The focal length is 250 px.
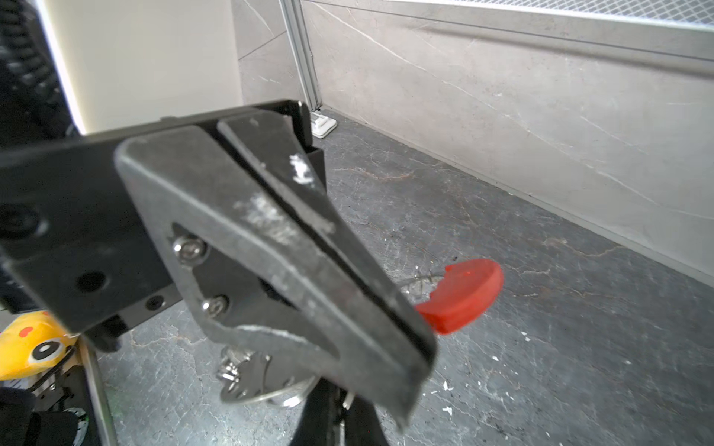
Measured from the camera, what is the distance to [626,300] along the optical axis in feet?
1.136

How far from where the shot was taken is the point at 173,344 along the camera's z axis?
420 millimetres

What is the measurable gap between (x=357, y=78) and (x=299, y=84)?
0.196m

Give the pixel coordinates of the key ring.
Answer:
(462,295)

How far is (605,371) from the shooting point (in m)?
0.310

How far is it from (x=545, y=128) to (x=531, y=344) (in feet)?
0.984

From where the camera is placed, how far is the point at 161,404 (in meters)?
0.373

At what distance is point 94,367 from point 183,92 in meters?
0.557

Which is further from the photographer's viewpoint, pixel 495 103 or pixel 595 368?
pixel 495 103

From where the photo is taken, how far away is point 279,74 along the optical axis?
65.7cm

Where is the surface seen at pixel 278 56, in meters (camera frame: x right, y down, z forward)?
(-0.166, -0.396, 0.635)

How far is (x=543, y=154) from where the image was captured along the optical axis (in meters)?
0.409

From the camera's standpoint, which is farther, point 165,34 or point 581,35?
point 581,35

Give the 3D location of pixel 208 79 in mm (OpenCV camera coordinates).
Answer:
(-49, -49, 91)

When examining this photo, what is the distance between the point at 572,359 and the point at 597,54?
35.4 cm

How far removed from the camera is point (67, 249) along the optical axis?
0.062m

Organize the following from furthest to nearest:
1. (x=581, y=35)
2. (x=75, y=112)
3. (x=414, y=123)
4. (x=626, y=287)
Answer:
(x=414, y=123)
(x=626, y=287)
(x=581, y=35)
(x=75, y=112)

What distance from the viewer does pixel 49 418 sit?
13.84 inches
